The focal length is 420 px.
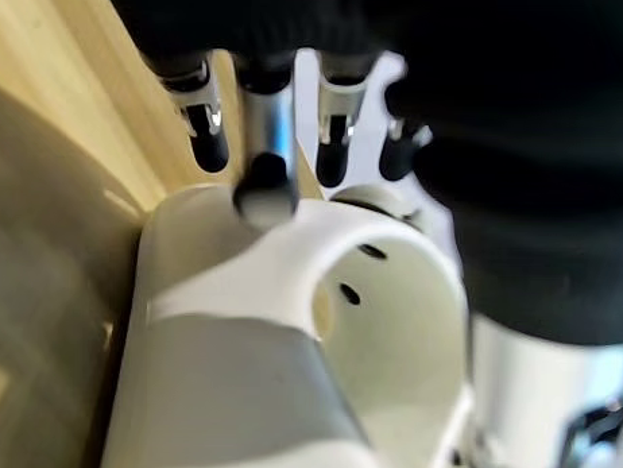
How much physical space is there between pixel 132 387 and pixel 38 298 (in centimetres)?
3.9

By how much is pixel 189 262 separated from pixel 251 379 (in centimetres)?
5.3

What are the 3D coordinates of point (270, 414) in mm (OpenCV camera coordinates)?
(-9, 41, 96)

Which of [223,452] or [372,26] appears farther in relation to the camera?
[223,452]

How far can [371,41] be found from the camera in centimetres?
6.6

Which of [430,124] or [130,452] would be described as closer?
[430,124]

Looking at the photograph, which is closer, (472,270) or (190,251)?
(472,270)

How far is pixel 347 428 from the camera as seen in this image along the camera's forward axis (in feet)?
0.322

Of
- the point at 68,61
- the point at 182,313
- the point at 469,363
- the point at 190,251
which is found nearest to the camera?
the point at 469,363

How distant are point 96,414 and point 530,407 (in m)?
0.119

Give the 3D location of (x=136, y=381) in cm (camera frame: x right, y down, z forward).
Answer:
(-4.5, 3.9, 11.2)

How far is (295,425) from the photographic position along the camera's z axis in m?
0.094

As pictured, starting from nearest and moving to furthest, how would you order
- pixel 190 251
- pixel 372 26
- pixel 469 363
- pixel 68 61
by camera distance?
1. pixel 372 26
2. pixel 469 363
3. pixel 190 251
4. pixel 68 61

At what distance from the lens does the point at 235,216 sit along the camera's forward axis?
151 millimetres

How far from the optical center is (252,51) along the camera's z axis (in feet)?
0.246

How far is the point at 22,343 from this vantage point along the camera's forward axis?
0.113 metres

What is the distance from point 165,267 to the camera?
144mm

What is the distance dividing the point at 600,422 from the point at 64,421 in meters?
0.135

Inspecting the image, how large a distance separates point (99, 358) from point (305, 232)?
77 mm

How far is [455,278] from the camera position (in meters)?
0.156

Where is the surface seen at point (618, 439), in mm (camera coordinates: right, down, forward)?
(74, 49, 96)

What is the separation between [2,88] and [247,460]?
136 millimetres

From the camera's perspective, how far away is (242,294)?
0.126 metres
